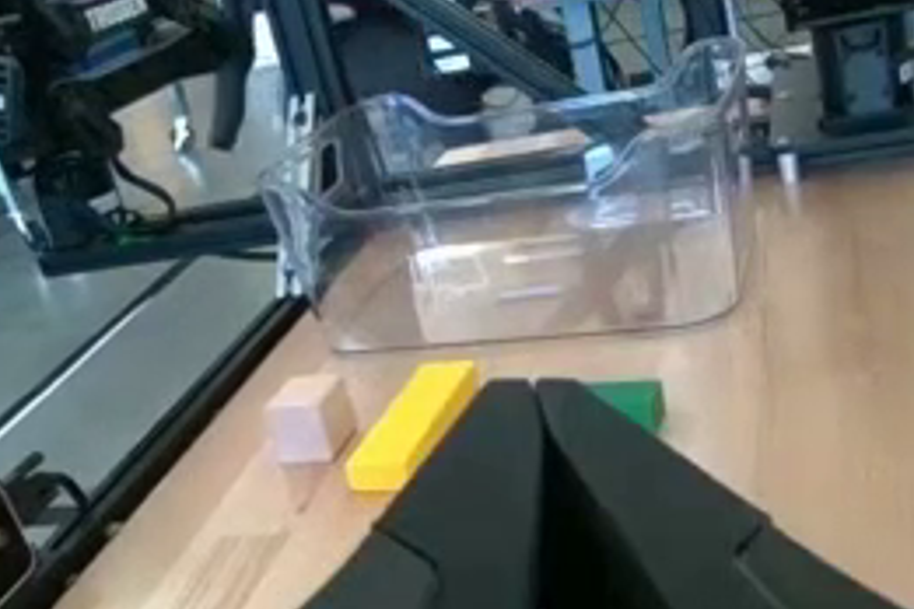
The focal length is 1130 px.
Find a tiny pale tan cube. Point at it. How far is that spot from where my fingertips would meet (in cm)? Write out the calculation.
Where the fingertips would meet: pixel (545, 421), depth ≈ 10.9 cm
Tiny pale tan cube: pixel (309, 414), depth ≈ 50.1 cm
Ahead = object depth - fingertip depth = 50.1 - 10.9 = 39.2 cm
Right of the fingertips ≈ -6.7 cm
Down from the fingertips ≈ 6.4 cm
Total distance = √(ahead² + right² + down²) = √(39.2² + (-6.7)² + 6.4²) = 40.3 cm
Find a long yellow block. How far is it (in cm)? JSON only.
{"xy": [432, 400], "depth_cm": 50.4}
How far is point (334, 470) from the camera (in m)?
0.490
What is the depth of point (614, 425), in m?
0.093
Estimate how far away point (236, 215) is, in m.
0.890
